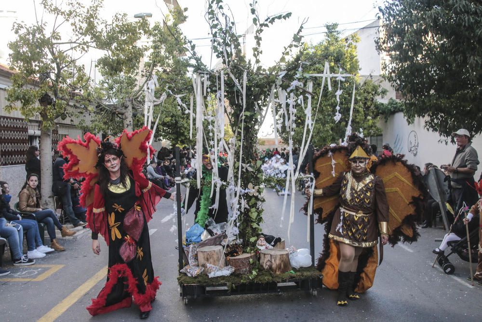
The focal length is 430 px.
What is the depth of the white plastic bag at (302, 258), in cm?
503.1
